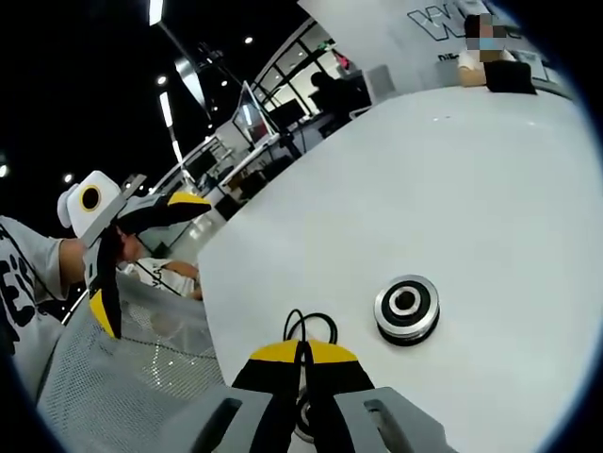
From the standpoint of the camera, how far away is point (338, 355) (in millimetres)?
81

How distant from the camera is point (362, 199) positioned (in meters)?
0.252

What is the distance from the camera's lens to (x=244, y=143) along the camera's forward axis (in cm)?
433.0

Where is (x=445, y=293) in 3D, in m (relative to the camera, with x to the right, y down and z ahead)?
(0.097, 0.036, 0.108)

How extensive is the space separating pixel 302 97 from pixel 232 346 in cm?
418.6

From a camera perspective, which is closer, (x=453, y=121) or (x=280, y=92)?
(x=453, y=121)

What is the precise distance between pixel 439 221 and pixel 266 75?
4633 mm

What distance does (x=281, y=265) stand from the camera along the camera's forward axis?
246mm

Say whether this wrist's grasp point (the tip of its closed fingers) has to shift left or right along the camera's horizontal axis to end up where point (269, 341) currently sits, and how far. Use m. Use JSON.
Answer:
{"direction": "left", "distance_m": 0.035}

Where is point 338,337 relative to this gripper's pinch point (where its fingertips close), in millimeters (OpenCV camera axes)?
(22, 10, 9)

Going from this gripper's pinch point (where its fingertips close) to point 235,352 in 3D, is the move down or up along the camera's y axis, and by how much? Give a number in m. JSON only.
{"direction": "down", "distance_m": 0.055}

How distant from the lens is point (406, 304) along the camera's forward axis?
0.344ft

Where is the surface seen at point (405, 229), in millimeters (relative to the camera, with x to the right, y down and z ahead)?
(97, -11, 172)

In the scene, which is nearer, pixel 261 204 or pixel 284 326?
pixel 284 326

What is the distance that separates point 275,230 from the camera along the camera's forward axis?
0.334 m

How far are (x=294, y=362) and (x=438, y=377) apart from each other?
3.32 inches

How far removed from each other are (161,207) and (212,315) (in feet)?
0.546

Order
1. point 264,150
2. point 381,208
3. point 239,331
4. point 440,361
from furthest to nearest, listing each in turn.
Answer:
point 264,150
point 381,208
point 239,331
point 440,361

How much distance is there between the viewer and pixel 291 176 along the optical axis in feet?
1.775

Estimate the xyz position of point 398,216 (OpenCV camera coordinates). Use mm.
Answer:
(99, -25, 191)

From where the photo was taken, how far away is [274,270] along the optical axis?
0.247 m

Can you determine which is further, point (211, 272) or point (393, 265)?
point (211, 272)

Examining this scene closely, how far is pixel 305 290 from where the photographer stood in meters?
0.191

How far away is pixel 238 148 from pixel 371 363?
502.1 centimetres

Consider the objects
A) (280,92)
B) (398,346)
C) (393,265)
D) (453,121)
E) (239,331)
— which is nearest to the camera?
(398,346)

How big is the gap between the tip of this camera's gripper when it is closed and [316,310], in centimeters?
4.0

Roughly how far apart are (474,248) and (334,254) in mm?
137
